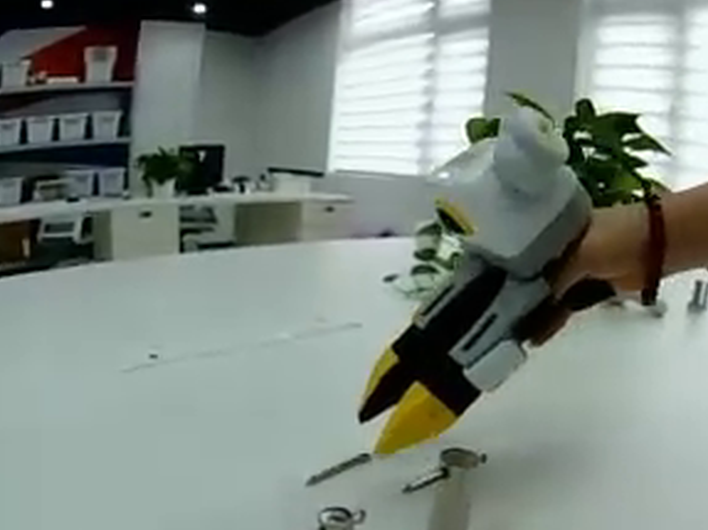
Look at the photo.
**What depth would a depth sensor at the camera report for point (445, 420)? No need to be exact.**
0.28 metres

**Need to know if point (131, 230) is further from the camera than point (573, 484). (yes/no)**
yes

**Is the separation between point (146, 390) and the camera under 0.67 metres? (yes/no)**
yes

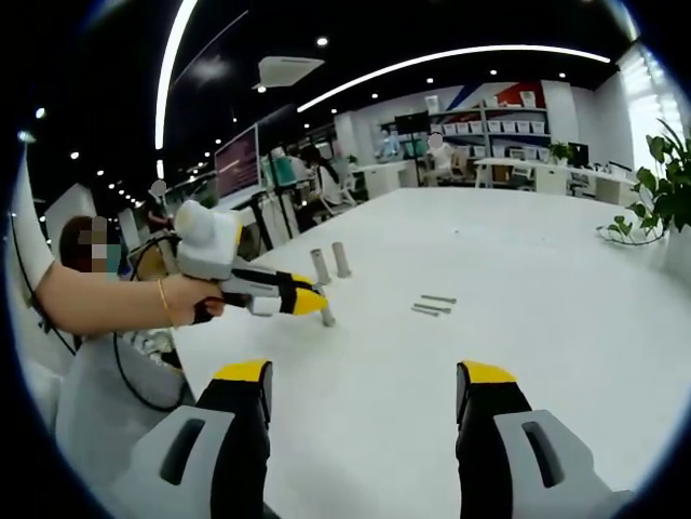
**What depth would a depth sensor at the camera report for point (432, 204)? No need to be exact.**
0.77 metres

**Need to know if point (444, 440) is further from the camera than point (274, 218). (yes/no)**
no

**Is the separation between point (189, 285) and the camera under 0.4 metres? (yes/no)**
yes

